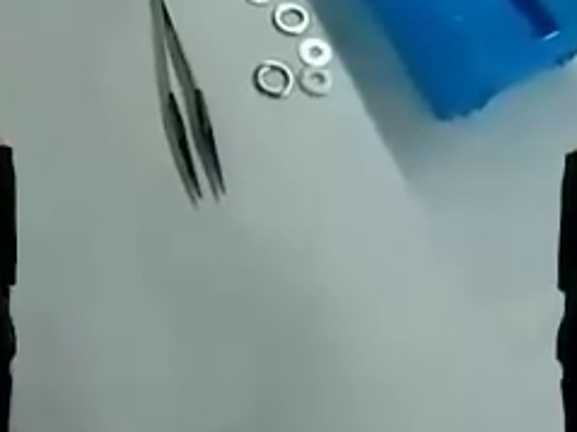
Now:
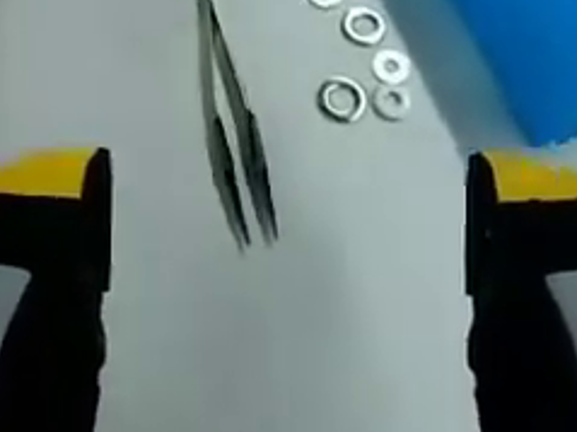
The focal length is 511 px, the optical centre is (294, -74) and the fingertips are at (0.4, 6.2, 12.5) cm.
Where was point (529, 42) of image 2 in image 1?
[431, 28]
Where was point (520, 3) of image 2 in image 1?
out of view
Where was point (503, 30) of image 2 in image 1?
[410, 19]
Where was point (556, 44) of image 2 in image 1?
[452, 28]
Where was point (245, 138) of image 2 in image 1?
[194, 111]
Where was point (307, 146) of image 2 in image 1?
[246, 117]
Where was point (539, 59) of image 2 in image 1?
[440, 42]
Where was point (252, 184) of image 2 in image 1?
[201, 149]
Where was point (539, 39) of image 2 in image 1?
[439, 25]
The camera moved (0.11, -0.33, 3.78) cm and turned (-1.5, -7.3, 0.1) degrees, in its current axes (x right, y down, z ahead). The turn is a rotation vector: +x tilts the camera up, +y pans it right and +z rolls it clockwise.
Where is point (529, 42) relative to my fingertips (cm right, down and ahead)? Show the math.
In image 1: (431, 28)
Lens distortion: too large to triangulate
Depth ~ 17.2 cm
Right of the camera ~ 8.7 cm
Down from the camera ~ 4.3 cm
Offset = (right, down, depth) - fingertips = (8.7, 4.3, 17.2) - (0.4, 6.2, 12.5) = (8.3, -1.9, 4.7) cm
Would the fingertips close on that exact spot? no
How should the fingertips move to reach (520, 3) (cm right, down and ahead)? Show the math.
In image 1: out of view, so can't triangulate
Depth ~ 17.5 cm
Right of the camera ~ 8.4 cm
Down from the camera ~ 2.9 cm
Offset = (right, down, depth) - fingertips = (8.4, 2.9, 17.5) - (0.4, 6.2, 12.5) = (8.0, -3.3, 5.0) cm
Would the fingertips close on that exact spot? no
